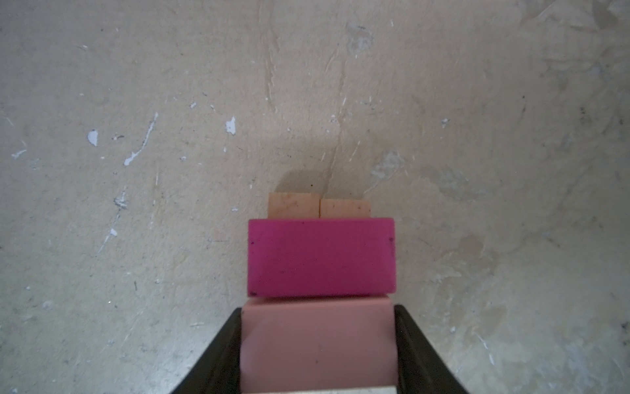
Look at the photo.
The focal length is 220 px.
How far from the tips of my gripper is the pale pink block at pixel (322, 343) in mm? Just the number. 13
